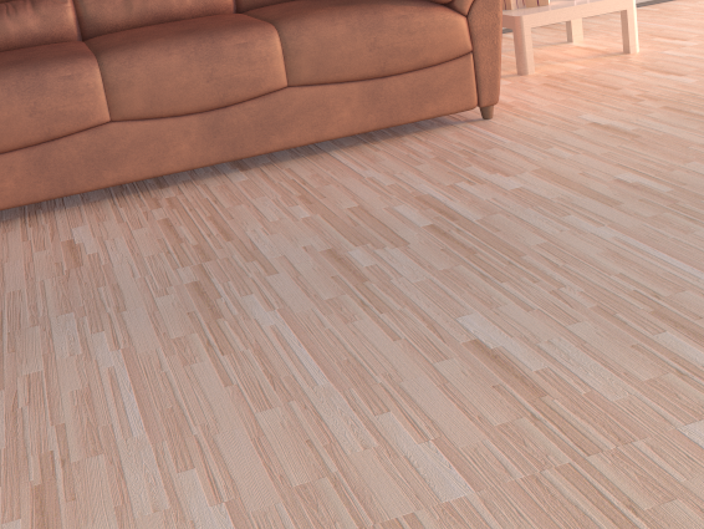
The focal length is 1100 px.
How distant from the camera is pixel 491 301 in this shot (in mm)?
2221

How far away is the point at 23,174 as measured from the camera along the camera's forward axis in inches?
131

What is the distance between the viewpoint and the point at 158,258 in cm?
282

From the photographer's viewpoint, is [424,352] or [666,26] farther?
[666,26]

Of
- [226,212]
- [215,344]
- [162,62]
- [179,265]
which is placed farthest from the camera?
[162,62]

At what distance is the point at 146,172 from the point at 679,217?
1671 millimetres

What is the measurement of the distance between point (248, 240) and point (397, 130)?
1118 mm

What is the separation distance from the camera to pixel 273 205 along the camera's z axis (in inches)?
123

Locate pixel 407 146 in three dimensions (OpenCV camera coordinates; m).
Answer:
(0.18, -0.38, 3.56)

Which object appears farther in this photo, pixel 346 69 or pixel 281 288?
pixel 346 69

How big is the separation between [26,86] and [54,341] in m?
1.15

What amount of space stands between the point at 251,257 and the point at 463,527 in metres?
1.34

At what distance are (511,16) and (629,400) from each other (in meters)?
2.88

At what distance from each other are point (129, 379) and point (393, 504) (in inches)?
29.4

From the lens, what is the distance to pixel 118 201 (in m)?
3.44

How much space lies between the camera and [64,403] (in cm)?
207

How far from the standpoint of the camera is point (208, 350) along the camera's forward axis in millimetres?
2207

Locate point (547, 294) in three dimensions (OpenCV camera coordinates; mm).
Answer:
(395, 60, 2214)

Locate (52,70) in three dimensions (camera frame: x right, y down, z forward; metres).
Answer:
(-0.89, -0.58, 3.28)

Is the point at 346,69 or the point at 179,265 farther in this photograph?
the point at 346,69

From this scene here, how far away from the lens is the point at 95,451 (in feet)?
6.14

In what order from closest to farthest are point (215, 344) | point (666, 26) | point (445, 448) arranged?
1. point (445, 448)
2. point (215, 344)
3. point (666, 26)

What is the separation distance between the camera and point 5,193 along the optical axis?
332 centimetres
